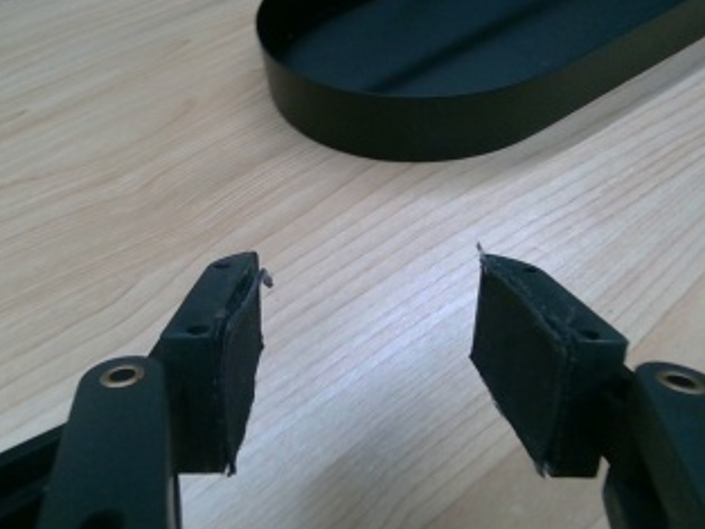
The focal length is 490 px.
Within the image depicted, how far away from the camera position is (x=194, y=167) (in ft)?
0.696

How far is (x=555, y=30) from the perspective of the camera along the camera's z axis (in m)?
0.250

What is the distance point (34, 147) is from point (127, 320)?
0.417 ft

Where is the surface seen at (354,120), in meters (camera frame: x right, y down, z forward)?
(0.001, -0.057, 0.195)

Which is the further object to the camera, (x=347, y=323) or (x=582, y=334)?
(x=347, y=323)

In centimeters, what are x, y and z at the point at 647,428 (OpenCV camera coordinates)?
(3.7, 2.1, 6.4)

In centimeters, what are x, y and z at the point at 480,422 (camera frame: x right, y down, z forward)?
(3.6, 4.4, 13.9)

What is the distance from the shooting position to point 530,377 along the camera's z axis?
3.24 inches

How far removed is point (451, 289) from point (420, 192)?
0.151 feet

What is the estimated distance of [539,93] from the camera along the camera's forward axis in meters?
0.192

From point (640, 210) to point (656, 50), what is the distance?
9.2cm

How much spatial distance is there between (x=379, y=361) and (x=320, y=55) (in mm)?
173

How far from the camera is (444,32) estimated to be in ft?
0.839

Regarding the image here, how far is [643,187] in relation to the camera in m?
0.186

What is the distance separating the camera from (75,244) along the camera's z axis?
18.9 centimetres

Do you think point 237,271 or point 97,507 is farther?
point 237,271

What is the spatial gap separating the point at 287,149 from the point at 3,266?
0.409 ft

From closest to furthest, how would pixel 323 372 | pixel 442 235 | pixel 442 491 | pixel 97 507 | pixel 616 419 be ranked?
pixel 97 507 → pixel 616 419 → pixel 442 491 → pixel 323 372 → pixel 442 235

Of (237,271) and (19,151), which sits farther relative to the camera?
(19,151)

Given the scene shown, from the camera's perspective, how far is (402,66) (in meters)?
0.240

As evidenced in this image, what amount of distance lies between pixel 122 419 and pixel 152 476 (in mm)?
11

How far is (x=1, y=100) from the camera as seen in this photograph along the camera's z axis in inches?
10.19

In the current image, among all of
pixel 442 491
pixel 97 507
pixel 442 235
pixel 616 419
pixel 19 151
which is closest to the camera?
pixel 97 507
